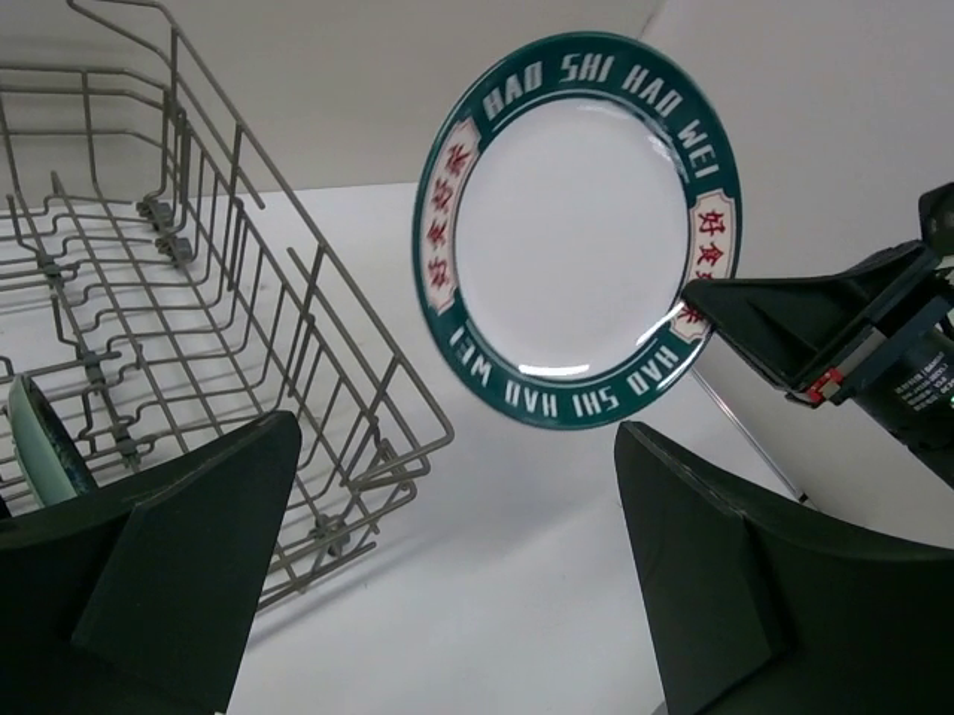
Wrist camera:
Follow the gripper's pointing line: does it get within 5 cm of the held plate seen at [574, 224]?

no

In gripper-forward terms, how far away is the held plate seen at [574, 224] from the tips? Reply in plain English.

Counting only the direction the gripper points, the held plate seen at [574, 224] is ahead of the jaw tips by 18.6 cm.

